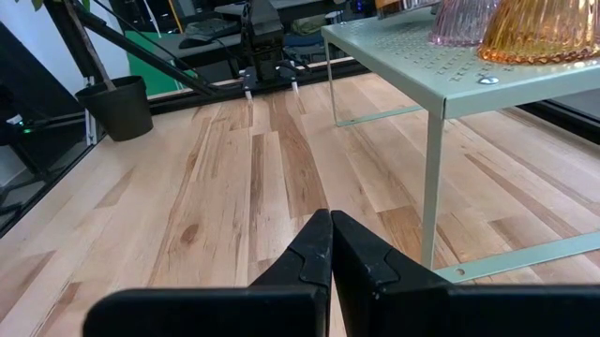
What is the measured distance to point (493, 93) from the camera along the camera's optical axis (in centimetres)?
15.3

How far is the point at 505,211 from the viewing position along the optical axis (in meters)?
0.288

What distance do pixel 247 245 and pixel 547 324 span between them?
286 mm

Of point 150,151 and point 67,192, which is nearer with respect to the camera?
point 67,192

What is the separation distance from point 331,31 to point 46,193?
0.485 m

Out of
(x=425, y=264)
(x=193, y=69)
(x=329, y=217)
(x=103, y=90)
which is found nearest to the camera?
(x=329, y=217)

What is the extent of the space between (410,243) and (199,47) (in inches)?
41.67

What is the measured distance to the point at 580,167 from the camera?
32.3cm

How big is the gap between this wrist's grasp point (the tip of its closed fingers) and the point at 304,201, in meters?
0.240

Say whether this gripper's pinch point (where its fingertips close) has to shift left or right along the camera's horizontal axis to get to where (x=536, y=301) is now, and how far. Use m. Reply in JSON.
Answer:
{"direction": "right", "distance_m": 0.017}

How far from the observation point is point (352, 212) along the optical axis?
1.055ft

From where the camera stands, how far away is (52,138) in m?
0.665

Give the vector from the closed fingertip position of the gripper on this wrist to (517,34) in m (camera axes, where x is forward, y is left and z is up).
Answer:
(0.069, -0.114, 0.100)

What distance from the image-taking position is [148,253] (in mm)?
315

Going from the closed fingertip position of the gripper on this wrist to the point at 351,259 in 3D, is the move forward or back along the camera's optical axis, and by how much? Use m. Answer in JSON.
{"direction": "back", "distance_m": 0.033}

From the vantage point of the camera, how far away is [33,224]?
15.54 inches

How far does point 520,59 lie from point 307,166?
27.2cm

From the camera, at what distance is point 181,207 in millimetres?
376

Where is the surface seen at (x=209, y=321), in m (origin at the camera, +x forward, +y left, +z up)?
(0.036, 0.011, -0.018)

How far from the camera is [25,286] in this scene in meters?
0.302

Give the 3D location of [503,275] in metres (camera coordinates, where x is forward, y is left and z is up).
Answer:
(0.232, -0.151, -0.081)

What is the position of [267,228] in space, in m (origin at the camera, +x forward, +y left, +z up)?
(0.319, 0.041, -0.061)

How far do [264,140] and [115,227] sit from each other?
0.787 ft

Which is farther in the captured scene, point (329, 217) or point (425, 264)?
point (425, 264)

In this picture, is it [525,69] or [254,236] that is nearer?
[525,69]

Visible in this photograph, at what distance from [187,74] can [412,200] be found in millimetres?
598

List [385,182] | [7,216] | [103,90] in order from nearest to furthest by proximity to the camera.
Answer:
[385,182] < [7,216] < [103,90]
